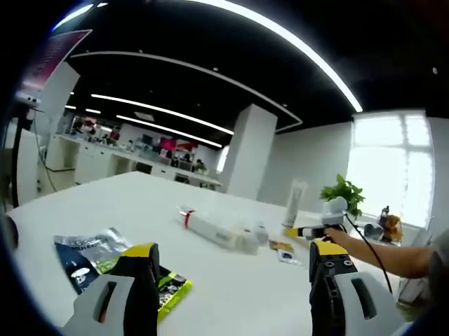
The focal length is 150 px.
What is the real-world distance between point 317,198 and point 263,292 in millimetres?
2822

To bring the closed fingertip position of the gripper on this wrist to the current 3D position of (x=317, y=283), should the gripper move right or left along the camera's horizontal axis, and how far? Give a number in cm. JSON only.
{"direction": "right", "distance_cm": 5.0}

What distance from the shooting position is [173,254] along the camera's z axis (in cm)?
19.6

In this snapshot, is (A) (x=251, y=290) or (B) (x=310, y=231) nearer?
(A) (x=251, y=290)

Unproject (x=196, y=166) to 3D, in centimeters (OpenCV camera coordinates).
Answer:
(-122.7, -32.9, 514.9)

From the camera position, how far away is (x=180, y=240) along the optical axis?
244mm

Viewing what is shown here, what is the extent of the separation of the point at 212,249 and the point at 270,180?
3.893 metres

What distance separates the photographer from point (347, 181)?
2.925 feet

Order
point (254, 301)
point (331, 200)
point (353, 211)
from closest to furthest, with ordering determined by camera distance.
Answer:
point (254, 301) → point (331, 200) → point (353, 211)

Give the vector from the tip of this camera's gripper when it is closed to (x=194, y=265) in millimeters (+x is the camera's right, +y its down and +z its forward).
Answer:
(-51, 79, 61)

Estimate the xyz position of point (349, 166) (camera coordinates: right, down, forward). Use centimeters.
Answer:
(203.2, -16.3, 199.0)

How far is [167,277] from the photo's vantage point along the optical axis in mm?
132

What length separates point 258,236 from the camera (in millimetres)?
331

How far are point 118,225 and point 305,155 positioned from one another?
3.440 metres

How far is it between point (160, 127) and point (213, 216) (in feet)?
17.949

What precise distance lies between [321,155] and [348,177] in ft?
2.647

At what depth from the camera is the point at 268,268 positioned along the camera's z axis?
0.223 meters

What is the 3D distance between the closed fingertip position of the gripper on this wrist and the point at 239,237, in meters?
0.172

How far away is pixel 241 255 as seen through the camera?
0.256 meters

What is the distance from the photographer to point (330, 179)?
7.586 ft

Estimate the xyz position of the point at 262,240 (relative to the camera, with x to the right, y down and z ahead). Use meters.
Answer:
(0.076, 0.158, 0.334)

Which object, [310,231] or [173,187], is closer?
[310,231]

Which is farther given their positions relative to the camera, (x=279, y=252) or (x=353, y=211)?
(x=353, y=211)

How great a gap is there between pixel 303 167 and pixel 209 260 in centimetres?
325.1

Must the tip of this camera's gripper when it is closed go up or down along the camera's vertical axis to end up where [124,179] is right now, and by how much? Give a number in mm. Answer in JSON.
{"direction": "up", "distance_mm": 36}

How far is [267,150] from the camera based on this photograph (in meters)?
3.222

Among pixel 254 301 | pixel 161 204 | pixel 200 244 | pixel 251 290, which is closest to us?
pixel 254 301
